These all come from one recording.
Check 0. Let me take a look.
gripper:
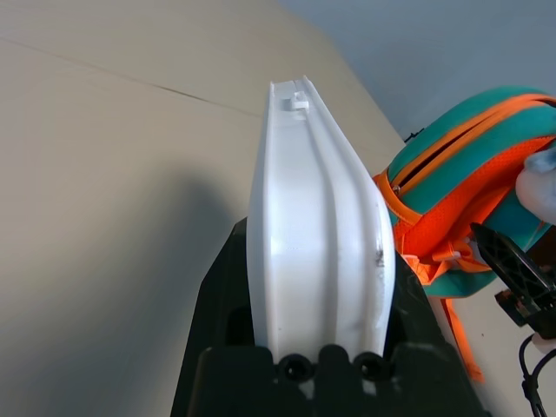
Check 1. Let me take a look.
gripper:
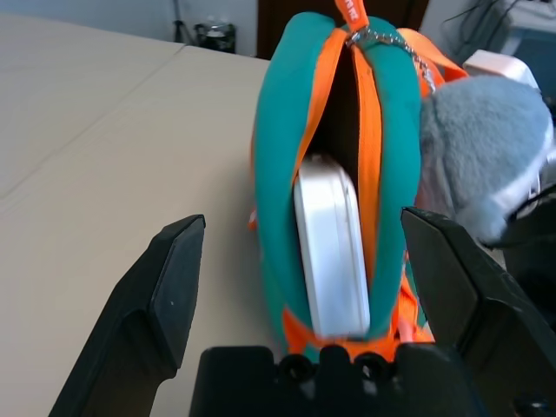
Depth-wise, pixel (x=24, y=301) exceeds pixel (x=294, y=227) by 13 centimeters.
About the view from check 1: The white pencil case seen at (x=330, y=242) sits 16 centimeters from the camera.
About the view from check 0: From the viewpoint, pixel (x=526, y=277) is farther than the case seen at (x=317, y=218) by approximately 23 centimeters.
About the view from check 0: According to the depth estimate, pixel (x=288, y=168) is 9 centimeters from the camera.
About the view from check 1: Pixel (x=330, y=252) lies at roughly 16 centimeters from the camera.
